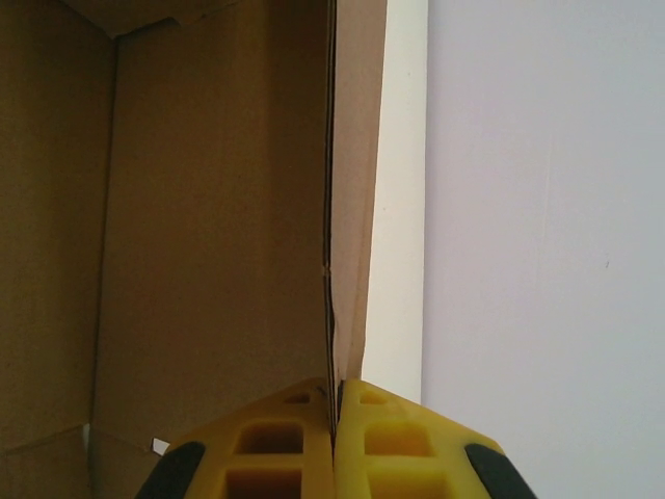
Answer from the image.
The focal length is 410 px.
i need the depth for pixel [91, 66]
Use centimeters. 14.5
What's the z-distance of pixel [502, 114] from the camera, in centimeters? 38.9
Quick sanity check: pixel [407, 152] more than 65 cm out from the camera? No.
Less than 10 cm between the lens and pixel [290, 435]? Yes.
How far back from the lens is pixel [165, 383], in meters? 0.148
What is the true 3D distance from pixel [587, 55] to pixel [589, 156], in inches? 3.3
